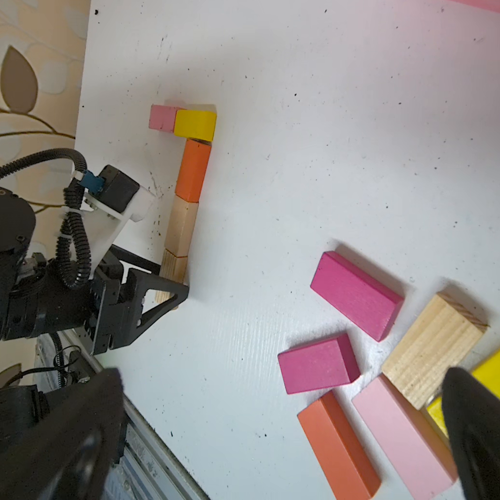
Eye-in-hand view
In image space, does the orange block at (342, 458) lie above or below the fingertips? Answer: below
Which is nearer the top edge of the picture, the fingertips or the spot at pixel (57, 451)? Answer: the fingertips
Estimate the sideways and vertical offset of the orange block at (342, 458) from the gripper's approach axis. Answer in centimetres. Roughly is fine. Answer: right: 4 cm; down: 15 cm
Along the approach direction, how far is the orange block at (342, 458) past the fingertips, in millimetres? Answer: 62 mm
